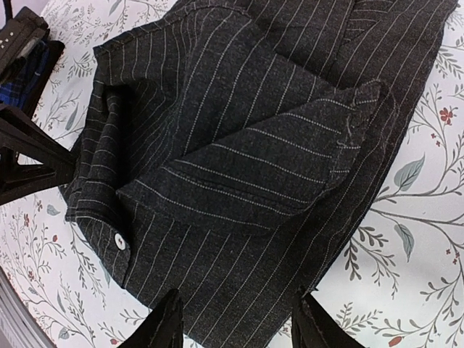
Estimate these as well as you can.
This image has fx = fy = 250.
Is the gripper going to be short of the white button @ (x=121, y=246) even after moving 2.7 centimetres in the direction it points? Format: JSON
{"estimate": true}

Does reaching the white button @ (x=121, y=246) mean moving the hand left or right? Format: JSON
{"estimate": "left"}

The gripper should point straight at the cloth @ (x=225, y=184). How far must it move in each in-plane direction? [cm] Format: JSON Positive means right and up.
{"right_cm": 0, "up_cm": 4}

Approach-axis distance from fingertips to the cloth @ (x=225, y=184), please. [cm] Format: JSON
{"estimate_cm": 3}

